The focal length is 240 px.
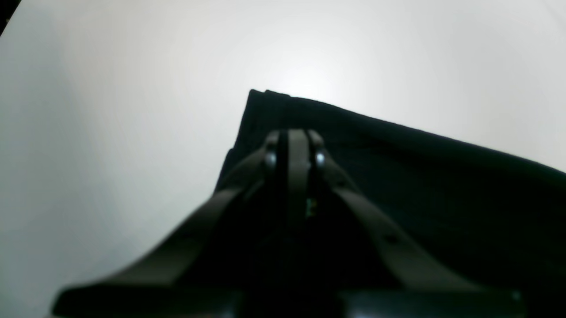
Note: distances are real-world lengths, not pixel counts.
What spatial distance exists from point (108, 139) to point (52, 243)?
0.07m

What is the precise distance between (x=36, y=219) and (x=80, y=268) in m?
0.04

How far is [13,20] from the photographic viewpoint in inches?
6.88

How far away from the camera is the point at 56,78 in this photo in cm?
16.5

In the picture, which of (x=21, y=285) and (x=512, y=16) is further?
(x=512, y=16)

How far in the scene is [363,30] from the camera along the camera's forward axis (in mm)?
181

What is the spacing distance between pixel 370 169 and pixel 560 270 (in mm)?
130

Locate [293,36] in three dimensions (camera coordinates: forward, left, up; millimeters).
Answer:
(178, -4, 93)

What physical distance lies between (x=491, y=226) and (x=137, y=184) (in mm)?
225

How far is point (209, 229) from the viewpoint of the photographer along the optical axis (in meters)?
0.06

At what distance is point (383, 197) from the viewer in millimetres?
149

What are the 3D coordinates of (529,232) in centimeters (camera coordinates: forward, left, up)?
(14.9, -15.3, -4.5)

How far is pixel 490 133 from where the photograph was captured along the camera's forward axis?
0.17 m

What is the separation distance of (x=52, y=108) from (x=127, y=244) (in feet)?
0.35

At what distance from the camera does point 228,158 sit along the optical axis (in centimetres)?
15.7

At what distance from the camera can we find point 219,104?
0.540 feet

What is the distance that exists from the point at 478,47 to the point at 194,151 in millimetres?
222

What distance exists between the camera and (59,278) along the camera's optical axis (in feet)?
0.46

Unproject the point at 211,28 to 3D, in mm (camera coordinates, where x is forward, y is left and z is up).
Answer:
(177, 57, 99)
